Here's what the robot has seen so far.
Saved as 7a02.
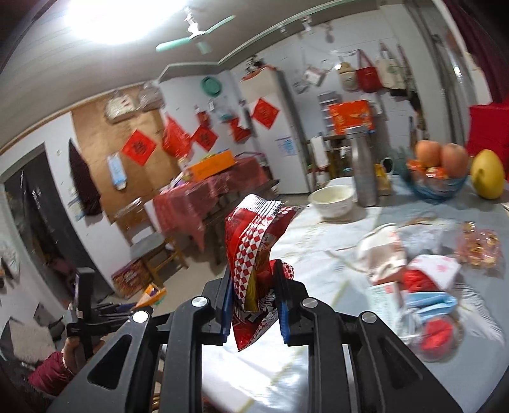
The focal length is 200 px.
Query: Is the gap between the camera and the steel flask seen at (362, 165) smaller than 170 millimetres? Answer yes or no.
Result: No
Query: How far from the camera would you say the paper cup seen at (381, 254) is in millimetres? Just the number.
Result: 238
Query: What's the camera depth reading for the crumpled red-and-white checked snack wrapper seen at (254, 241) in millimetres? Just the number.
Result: 87
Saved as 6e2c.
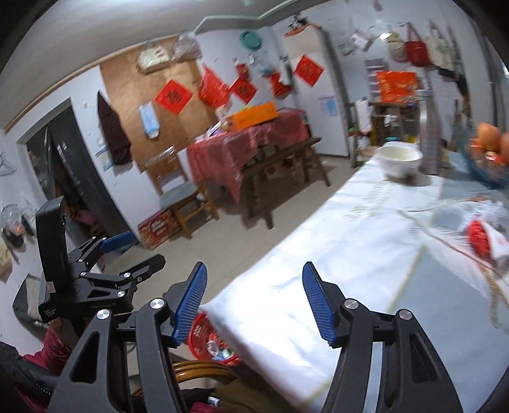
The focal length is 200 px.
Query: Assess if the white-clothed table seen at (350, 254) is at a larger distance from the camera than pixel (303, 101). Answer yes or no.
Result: No
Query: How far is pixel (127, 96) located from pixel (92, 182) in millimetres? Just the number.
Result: 991
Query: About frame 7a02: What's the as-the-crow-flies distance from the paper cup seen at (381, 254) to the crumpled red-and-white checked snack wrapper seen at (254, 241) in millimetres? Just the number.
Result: 241
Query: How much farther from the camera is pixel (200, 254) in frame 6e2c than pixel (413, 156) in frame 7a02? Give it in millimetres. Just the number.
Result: 1181
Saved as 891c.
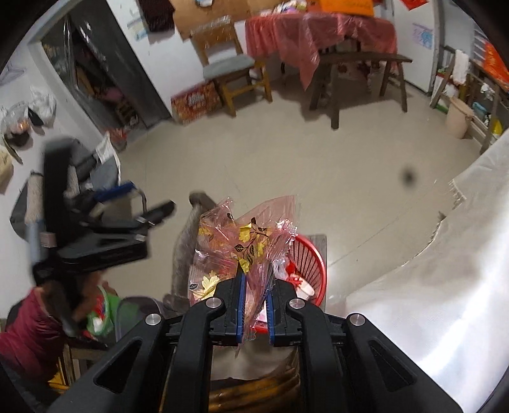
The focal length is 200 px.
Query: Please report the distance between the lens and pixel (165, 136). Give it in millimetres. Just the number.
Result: 1571
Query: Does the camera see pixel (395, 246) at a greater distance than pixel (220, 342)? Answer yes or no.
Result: Yes
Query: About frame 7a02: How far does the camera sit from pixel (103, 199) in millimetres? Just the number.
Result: 1562
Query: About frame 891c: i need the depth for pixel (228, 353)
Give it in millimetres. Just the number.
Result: 638
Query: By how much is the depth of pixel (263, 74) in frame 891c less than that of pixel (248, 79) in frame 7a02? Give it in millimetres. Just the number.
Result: 857
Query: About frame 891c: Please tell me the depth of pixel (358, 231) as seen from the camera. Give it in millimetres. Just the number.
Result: 767
